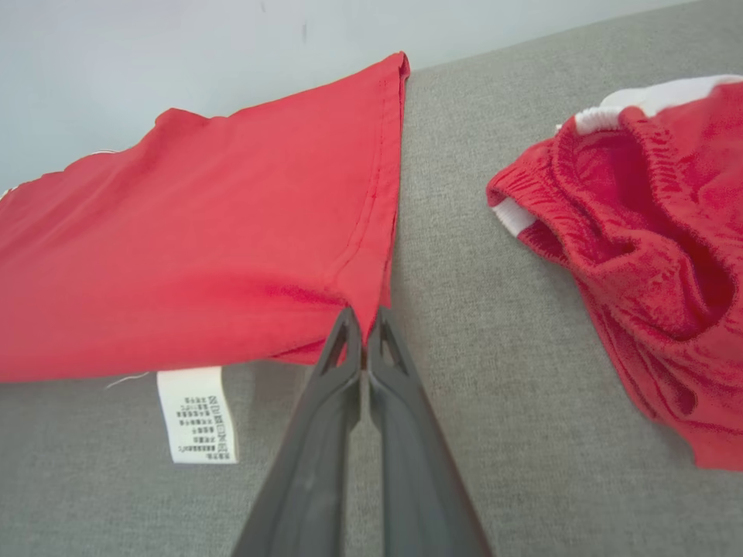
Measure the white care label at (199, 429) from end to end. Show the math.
Physical size ~ 3.0 cm
Edge pixels: (187, 370), (207, 464)
Apparent size = sqrt((207 - 187)**2 + (464 - 370)**2) = 96 px
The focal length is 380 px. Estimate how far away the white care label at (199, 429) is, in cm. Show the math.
Depth = focal length * physical size / apparent size = 380 * 3.0 / 96 = 11.9 cm
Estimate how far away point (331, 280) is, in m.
0.160
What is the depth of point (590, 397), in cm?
13.7
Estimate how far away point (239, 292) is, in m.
0.175
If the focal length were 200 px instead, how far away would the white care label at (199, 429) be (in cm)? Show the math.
Depth = focal length * physical size / apparent size = 200 * 3.0 / 96 = 6.2 cm
